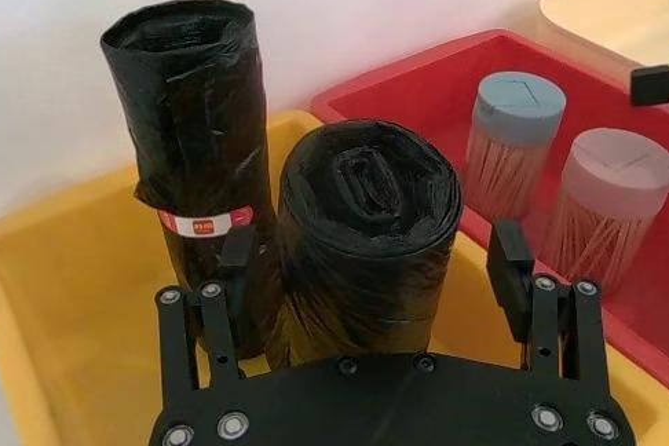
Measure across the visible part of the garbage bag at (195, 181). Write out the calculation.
True size ~ 5.0 cm
Edges: (135, 192), (267, 168)
Size in the image = sqrt((267 - 135)**2 + (192 - 168)**2) = 134 px
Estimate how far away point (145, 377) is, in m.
0.259
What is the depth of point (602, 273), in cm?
28.7
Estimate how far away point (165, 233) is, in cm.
22.0
